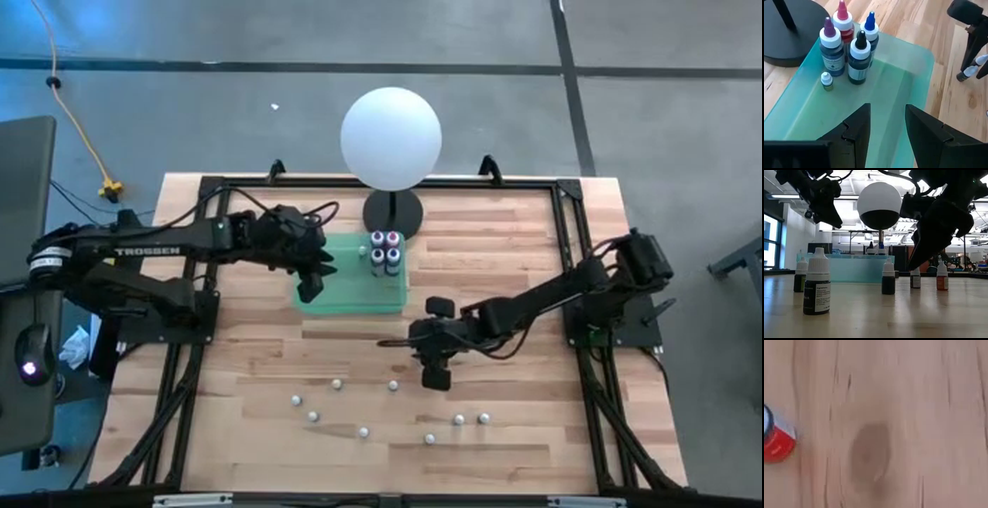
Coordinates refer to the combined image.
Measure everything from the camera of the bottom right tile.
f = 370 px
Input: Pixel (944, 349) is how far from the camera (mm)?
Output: It's roughly 163mm from the lens.
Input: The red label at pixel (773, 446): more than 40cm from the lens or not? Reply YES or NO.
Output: NO
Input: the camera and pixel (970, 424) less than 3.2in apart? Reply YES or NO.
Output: NO
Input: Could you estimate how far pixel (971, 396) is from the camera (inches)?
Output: About 6.0in.
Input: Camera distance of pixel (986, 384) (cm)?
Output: 15.4cm.
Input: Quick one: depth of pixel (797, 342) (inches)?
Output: 7.0in from the camera.
